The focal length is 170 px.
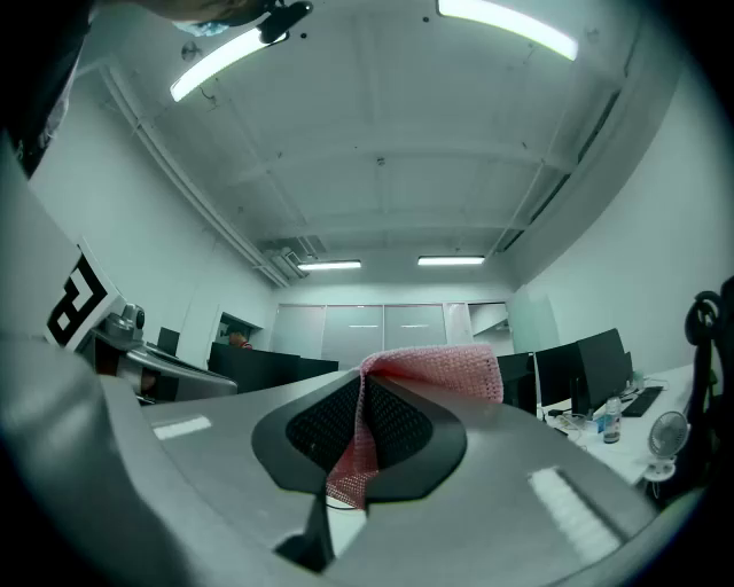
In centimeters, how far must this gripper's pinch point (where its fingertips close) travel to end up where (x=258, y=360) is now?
78.0

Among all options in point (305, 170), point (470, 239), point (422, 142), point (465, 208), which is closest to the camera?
point (422, 142)

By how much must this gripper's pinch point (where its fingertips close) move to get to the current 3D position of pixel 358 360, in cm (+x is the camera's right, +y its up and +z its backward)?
(-14.9, -129.3, -286.1)

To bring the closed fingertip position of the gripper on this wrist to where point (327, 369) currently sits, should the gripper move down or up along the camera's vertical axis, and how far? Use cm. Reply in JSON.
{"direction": "down", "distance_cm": 50.3}

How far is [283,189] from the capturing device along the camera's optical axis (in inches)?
94.60

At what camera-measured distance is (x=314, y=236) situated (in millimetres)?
3547

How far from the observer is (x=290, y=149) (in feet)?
5.664

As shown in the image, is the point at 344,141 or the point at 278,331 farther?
the point at 278,331

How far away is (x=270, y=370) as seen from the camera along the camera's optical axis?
0.629m

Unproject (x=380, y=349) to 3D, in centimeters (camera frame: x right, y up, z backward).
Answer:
(23.8, -114.2, -301.3)

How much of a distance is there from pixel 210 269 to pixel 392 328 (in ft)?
10.901

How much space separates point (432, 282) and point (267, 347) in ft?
12.312

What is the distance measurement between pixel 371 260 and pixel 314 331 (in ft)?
6.421

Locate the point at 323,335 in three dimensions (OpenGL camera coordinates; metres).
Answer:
(-0.843, -0.965, -3.255)

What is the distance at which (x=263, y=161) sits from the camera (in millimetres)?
1772

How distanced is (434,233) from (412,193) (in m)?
1.146

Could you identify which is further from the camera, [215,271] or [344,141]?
[215,271]

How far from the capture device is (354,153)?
1.723m

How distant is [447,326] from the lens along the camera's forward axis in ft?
9.947

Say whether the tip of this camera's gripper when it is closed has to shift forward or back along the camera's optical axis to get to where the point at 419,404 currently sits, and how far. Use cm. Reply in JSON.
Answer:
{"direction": "back", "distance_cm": 4.9}

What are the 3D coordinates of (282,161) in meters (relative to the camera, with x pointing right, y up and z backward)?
(-1.054, 1.567, -1.755)

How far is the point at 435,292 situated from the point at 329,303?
2.185 m

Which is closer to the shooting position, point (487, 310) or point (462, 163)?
point (462, 163)

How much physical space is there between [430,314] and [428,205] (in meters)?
1.991

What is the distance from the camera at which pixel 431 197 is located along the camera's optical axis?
2.545m

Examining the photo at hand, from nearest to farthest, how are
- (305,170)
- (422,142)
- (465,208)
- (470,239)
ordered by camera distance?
(422,142)
(305,170)
(465,208)
(470,239)

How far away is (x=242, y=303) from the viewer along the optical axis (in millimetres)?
2930
